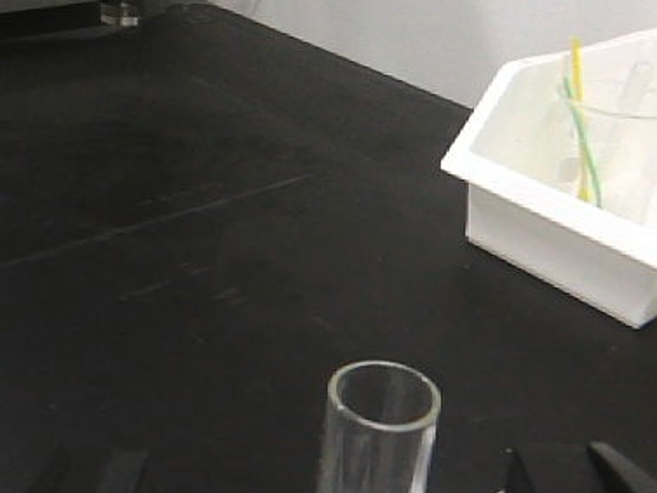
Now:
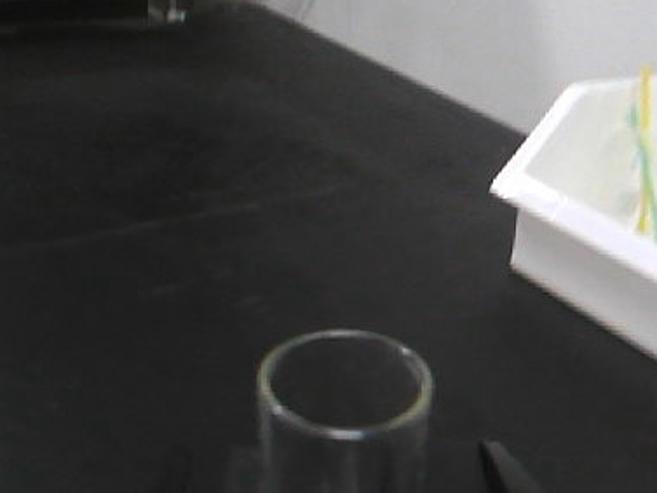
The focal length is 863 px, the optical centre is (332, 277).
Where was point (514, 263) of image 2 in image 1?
[470, 235]
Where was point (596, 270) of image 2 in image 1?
[543, 236]
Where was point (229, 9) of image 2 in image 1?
[180, 11]
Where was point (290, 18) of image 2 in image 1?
[240, 15]
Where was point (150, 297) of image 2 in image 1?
[131, 297]
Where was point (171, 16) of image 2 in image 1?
[124, 23]
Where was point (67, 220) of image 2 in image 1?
[45, 232]
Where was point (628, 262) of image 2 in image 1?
[569, 226]
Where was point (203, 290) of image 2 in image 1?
[180, 286]
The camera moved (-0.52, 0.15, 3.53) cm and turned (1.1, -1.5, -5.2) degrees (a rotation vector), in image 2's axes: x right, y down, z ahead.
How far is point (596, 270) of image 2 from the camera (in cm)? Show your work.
In image 1: (543, 236)
Lens distortion: small
With the camera's turn undone = (543, 236) rotated by (-1.1, 1.5, 5.2) degrees = (569, 273)
Shift in x = 569 − 596 = -27 px
Pixels from centre = 569 − 332 = 237 px
Depth = (focal length × move right − pixels from centre × move ahead) ÷ shift = (863 × (-0.52) − 237 × 3.53) ÷ (-27) = (-448.76 − 836.61) ÷ (-27) = -1285.37 ÷ (-27) = 47.6 cm
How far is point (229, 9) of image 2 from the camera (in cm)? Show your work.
In image 1: (180, 11)
Lens distortion: small
With the camera's turn undone = (180, 11) rotated by (-1.1, 1.5, 5.2) degrees = (228, 19)
Shift in y = 19 − 9 = 10 px
Pixels from centre = 19 − 277 = -258 px
Depth = (focal length × move down − pixels from centre × move ahead) ÷ shift = (863 × 0.15 − (-258) × 3.53) ÷ 10 = (129.45 − (-910.74)) ÷ 10 = 1040.19 ÷ 10 = 104.0 cm
